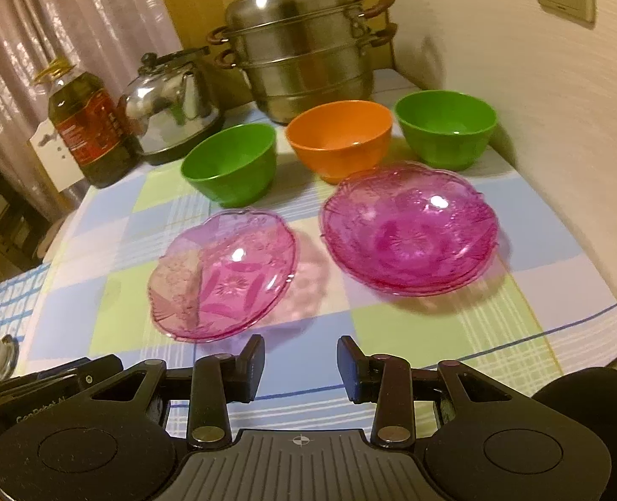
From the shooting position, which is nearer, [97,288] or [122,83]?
[97,288]

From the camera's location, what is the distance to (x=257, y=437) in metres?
0.054

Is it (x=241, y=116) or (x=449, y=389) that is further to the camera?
(x=241, y=116)

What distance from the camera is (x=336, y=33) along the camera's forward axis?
453 millimetres

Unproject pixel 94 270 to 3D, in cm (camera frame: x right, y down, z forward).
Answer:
(-37.2, 3.1, 46.2)

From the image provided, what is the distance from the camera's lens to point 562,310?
24.2 cm

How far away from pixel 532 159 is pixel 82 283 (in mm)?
735

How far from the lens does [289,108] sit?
56.3cm

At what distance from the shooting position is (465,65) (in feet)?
1.413

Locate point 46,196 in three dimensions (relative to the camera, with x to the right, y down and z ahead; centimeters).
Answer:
(-189.1, -42.3, 169.3)

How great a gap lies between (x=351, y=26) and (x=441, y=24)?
17.3 cm

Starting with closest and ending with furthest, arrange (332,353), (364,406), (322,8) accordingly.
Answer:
(364,406) → (332,353) → (322,8)

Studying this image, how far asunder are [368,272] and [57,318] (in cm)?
50.4

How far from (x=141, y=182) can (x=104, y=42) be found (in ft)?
4.294

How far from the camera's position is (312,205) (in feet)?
1.405

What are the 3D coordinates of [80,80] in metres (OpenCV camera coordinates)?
(-0.510, -0.396, 0.500)

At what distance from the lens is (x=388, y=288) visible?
0.265 m

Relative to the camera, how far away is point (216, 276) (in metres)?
0.381

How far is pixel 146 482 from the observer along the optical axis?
3.7 centimetres

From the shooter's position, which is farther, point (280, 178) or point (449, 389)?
point (280, 178)

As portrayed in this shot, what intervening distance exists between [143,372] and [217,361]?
0.023 m

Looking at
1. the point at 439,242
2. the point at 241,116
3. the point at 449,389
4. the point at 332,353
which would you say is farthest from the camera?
the point at 241,116

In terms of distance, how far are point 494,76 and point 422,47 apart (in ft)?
0.842
